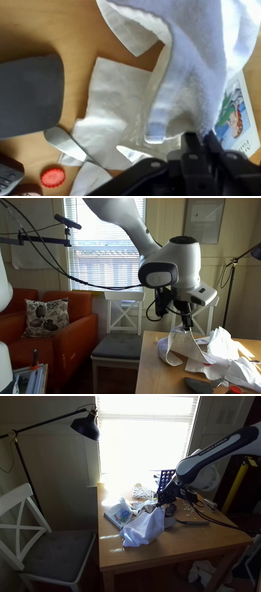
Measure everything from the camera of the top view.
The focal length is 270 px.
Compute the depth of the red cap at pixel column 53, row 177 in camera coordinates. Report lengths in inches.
14
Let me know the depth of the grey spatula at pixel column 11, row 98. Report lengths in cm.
27
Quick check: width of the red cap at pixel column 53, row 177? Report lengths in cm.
3
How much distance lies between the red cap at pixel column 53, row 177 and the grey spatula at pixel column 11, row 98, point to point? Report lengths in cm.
14
